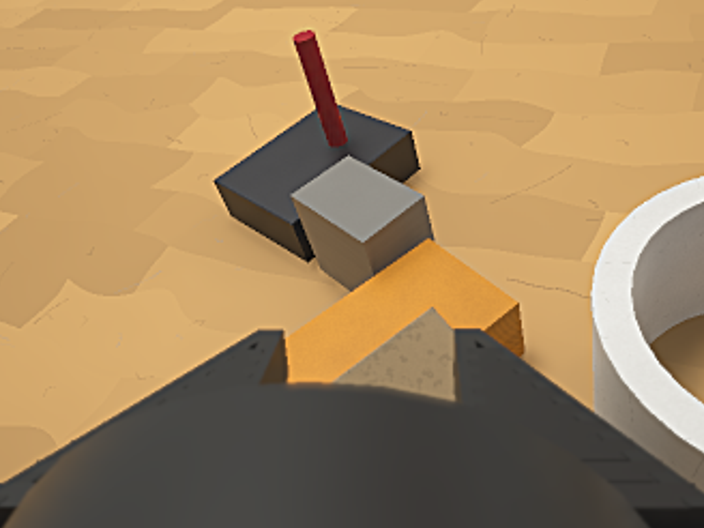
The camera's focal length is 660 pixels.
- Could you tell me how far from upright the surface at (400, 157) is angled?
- 1 deg.
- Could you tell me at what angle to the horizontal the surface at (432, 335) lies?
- 22 deg.
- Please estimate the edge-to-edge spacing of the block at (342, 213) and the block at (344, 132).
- 7 mm.
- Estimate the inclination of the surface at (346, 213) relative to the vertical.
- 89 deg.
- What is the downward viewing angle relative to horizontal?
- 43 deg.
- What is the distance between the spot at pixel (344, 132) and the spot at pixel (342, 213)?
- 69 mm.
